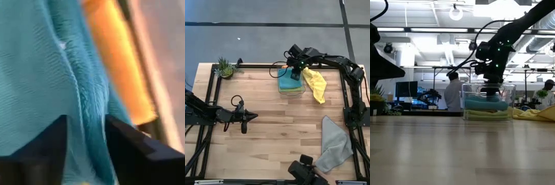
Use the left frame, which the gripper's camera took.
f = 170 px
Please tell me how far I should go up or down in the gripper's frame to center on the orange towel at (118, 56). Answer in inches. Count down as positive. -1.5
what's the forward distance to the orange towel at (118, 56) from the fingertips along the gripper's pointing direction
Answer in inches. 1.0
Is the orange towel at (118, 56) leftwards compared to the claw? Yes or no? no
